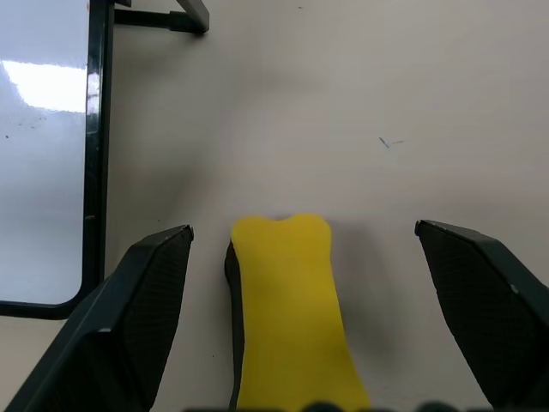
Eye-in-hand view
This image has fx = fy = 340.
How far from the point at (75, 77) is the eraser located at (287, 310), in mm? 93 mm
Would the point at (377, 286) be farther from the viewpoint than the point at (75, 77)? Yep
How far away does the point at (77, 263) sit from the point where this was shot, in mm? 99 mm
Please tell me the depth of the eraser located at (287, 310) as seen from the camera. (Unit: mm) 104 mm
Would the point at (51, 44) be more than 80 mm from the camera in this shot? Yep
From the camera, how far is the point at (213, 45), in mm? 143 mm
